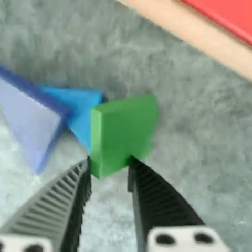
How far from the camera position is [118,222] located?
0.156 m

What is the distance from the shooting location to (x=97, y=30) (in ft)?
0.374

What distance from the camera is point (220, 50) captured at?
117 millimetres

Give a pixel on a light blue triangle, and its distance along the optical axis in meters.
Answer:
(81,107), 0.122 meters

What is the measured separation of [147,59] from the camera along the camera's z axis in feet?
0.390

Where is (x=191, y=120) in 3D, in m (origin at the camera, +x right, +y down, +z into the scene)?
(0.036, -0.003, 0.131)

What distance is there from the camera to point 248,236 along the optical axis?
15.9 cm

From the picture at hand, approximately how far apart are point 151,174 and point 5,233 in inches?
2.40

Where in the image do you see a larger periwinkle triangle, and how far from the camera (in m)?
[28,118], 0.117 m

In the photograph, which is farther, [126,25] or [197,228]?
[126,25]

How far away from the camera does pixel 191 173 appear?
0.467 feet

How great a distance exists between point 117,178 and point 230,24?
100 millimetres

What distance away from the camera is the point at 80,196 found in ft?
0.323

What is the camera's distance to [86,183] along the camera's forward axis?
10.9 centimetres

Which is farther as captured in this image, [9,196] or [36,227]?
[9,196]

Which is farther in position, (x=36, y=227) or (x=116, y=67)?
(x=116, y=67)

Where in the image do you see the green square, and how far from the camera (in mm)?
(123, 131), 114 mm

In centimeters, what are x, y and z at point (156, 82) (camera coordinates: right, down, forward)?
(1.6, -2.3, 12.3)

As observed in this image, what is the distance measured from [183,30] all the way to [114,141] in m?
0.062
